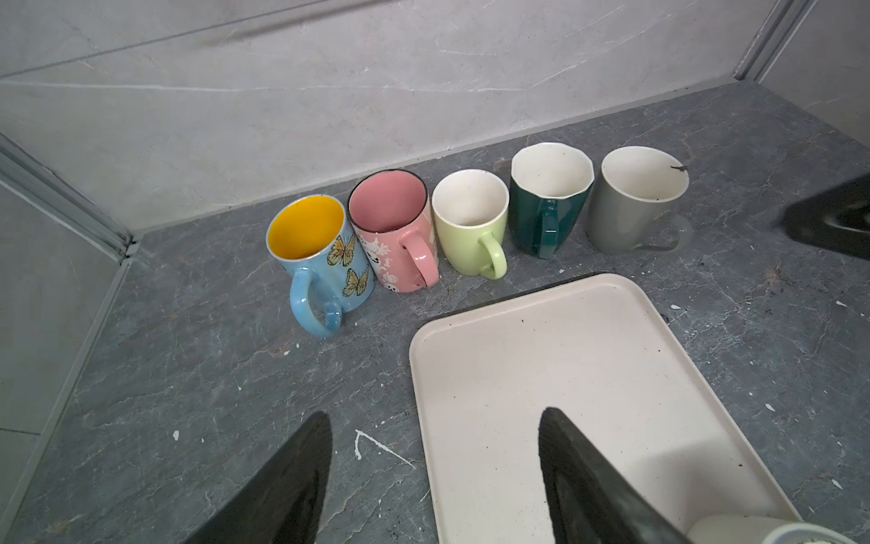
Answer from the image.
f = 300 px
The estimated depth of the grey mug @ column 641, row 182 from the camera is 13.3 in.
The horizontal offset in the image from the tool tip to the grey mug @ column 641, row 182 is 9.0 in right.
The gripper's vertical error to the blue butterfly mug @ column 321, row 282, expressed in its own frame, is 2.9 in down.
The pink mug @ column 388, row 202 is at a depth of 14.0 in.
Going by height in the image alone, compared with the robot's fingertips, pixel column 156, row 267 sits higher.
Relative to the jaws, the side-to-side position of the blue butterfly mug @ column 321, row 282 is 4.6 in left.
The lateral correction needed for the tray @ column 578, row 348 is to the right.
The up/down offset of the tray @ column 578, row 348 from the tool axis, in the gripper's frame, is 5.4 in down.
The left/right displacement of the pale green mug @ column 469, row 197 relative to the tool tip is 1.7 in right.
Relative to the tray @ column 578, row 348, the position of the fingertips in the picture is lower.
